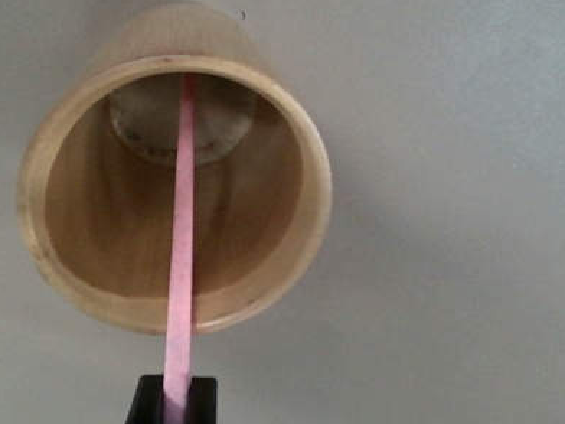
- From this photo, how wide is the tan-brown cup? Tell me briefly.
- The tan-brown cup measures 2.9 inches across.
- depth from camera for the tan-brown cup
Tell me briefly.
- The estimated depth of the tan-brown cup from the camera is 7.3 inches.
